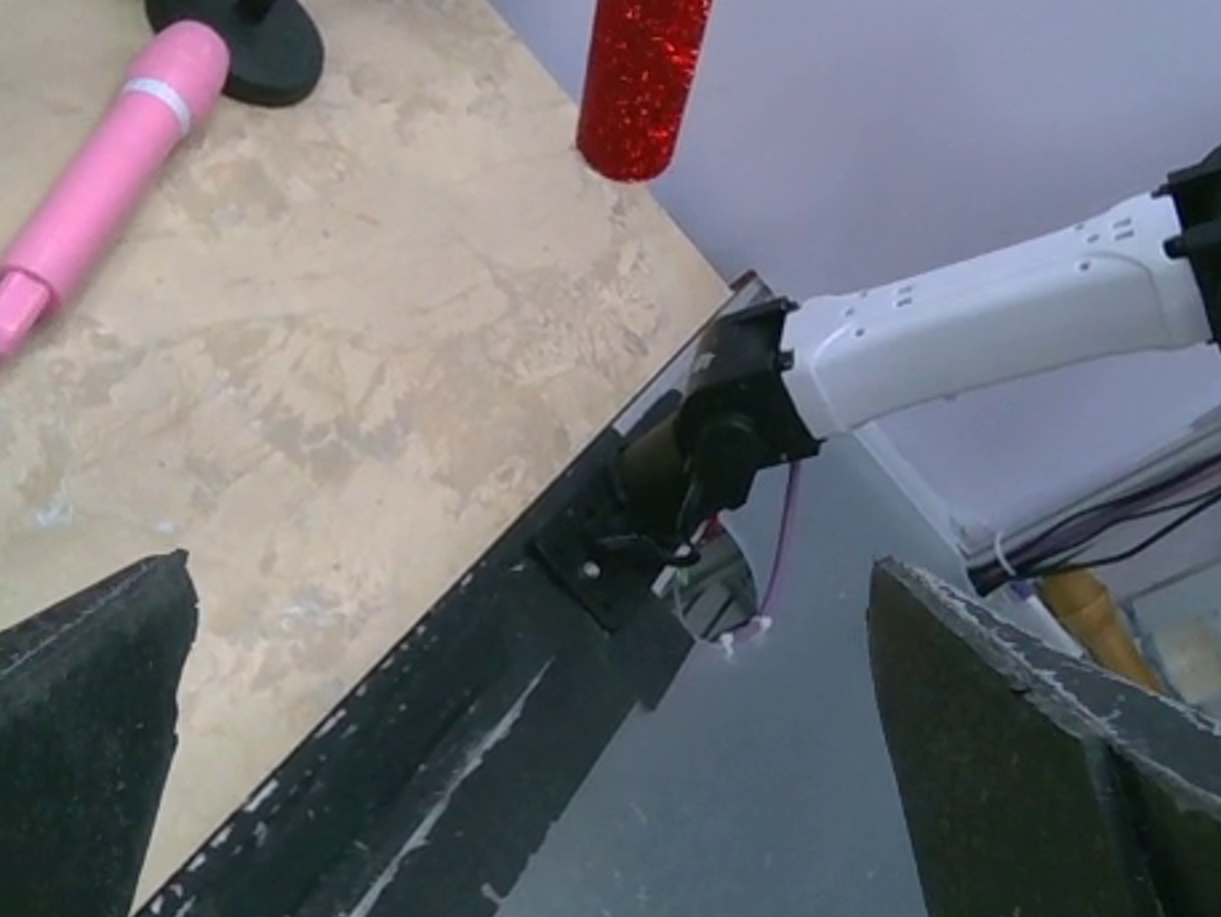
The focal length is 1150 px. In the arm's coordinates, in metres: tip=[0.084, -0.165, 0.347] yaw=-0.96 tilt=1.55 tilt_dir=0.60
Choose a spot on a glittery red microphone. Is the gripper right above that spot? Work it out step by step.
Glittery red microphone: at (617, 134)
Where the gripper would land: below the image
Gap right in the image ≈ 0.095 m
Gap up in the image ≈ 0.261 m
Image right, in the arm's axes = (cos(yaw), sin(yaw)) = (cos(-0.96), sin(-0.96)) = (0.574, -0.819)
Image up, in the arm's axes = (-sin(yaw), cos(yaw)) = (0.819, 0.574)
Move = gap right × image right + gap up × image up = 0.095 × (0.574, -0.819) + 0.261 × (0.819, 0.574) = (0.268, 0.072) m
Goal = tip + move = (0.084, -0.165) + (0.268, 0.072) = (0.352, -0.093) m
Distance to move = √(0.268² + 0.072²) = 0.278 m
Lined up (within 0.02 m)? 0.278 ≥ 0.02, so no
